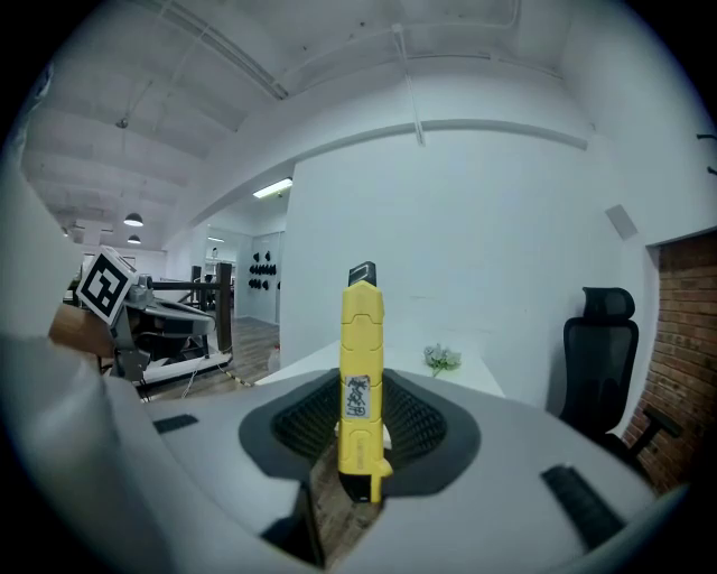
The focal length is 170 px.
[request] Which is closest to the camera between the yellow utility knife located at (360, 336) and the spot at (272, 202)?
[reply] Looks like the yellow utility knife located at (360, 336).
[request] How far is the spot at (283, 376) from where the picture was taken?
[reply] The depth is 0.56m.
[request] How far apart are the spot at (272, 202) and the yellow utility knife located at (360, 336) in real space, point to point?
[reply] Close to 4.82m.
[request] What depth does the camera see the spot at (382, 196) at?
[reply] Around 0.96m.
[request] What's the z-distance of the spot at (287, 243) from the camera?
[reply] About 1.25m from the camera.
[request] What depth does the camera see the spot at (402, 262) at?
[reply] Roughly 0.91m from the viewpoint.
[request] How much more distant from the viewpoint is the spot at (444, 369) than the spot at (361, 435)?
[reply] My estimate is 0.55m.
